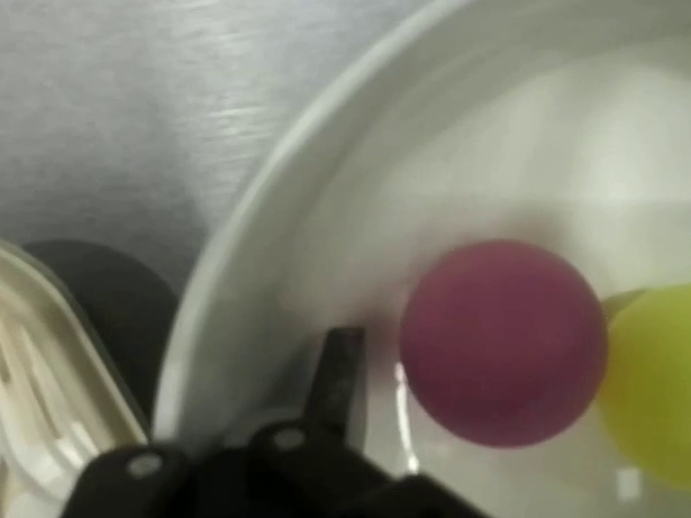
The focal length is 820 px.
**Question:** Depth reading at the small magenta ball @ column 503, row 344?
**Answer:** ~15.1 cm

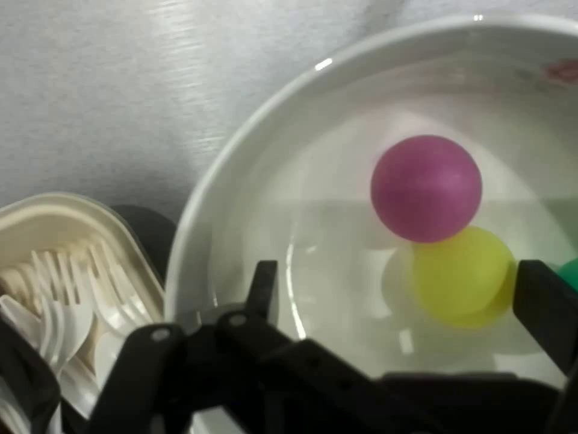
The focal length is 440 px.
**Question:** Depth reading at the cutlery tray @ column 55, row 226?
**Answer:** ~16.8 cm

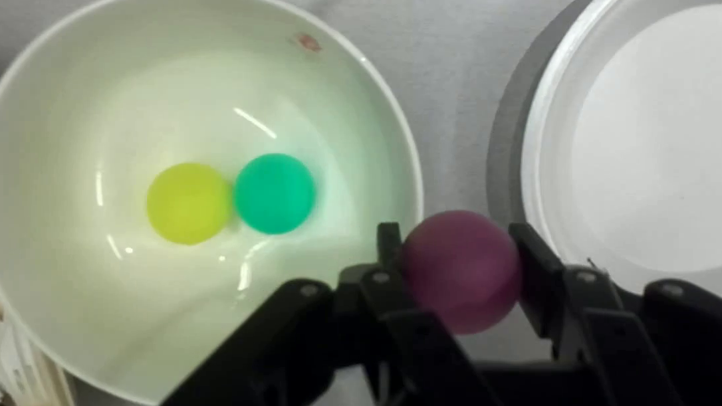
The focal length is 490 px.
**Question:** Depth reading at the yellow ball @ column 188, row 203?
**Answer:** ~23.6 cm

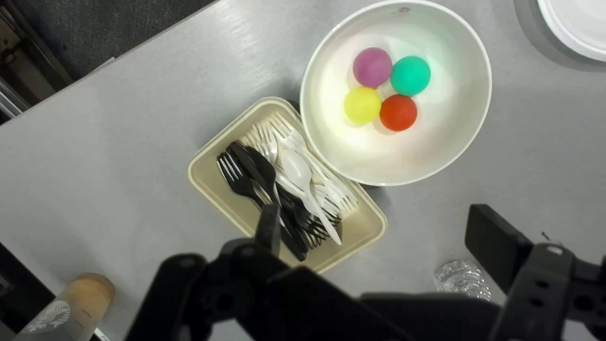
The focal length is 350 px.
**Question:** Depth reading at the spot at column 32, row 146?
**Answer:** ~44.3 cm

